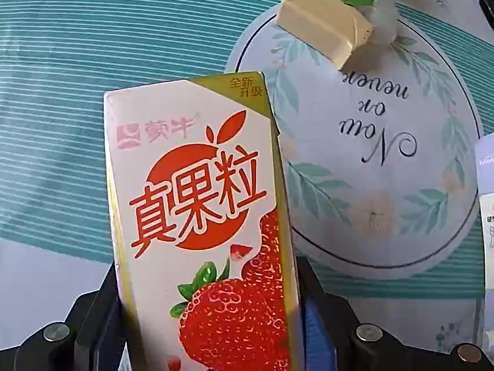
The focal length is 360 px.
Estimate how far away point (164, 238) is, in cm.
9.3
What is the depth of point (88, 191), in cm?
18.3
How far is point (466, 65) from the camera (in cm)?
22.7
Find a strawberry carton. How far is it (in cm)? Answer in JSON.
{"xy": [194, 169], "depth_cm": 9.5}
